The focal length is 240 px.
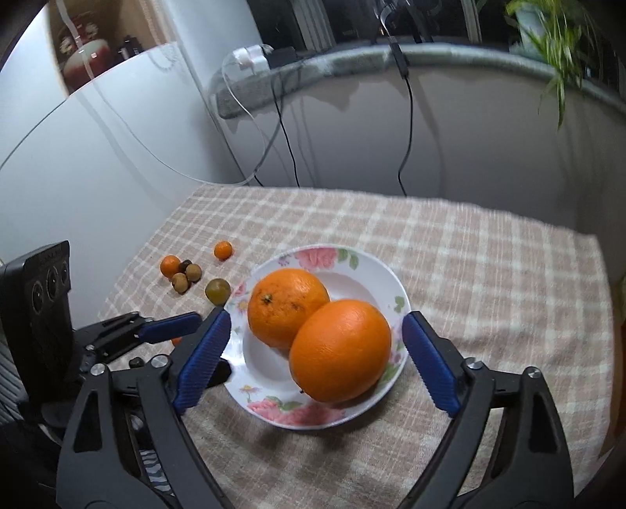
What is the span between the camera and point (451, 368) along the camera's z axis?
6.4 centimetres

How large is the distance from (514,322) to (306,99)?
48.7 centimetres

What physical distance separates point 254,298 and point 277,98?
0.421 m

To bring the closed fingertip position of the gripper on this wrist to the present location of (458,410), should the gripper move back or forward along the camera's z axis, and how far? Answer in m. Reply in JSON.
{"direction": "back", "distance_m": 0.079}

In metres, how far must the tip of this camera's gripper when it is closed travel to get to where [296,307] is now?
0.055

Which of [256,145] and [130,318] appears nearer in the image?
[130,318]

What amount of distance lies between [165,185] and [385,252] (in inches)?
19.95

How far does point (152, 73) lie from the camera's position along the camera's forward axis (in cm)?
35.3

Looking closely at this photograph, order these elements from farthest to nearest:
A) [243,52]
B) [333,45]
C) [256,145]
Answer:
[333,45], [256,145], [243,52]

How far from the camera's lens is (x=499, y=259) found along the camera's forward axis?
0.211 meters

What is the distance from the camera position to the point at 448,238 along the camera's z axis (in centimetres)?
25.3

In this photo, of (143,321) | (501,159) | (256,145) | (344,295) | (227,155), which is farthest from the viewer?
(227,155)

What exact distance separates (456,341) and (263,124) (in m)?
0.555

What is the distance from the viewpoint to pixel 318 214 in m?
0.345

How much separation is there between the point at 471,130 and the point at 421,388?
1.275 ft

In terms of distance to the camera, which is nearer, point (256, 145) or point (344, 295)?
point (344, 295)

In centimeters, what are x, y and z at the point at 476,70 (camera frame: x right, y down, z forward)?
(24.3, -26.6, 22.4)

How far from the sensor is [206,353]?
0.083 meters

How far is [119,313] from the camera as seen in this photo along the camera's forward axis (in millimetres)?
319

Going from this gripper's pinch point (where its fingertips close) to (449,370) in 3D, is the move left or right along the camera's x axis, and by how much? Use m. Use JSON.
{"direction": "right", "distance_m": 0.044}

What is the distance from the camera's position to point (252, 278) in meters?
0.252

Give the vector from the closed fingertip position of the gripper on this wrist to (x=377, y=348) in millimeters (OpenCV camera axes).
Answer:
(37, 25, 6)

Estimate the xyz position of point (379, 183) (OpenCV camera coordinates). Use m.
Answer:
(0.139, -0.137, 0.493)

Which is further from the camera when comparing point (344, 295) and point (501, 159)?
point (501, 159)

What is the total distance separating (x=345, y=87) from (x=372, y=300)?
366mm

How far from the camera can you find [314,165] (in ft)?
1.770

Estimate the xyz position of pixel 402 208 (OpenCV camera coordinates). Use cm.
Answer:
(11.8, -5.2, 30.5)
